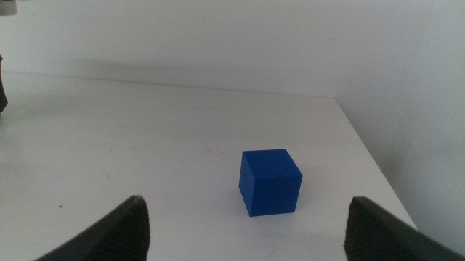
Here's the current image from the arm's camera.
[request] Compute the lateral displacement of the blue cube at column 270, row 182 from the center of the fingertips. [metres]
[reply] right 0.030 metres
[request] What's the distance to the blue cube at column 270, row 182 from the camera position? [metres]
[reply] around 0.325 metres
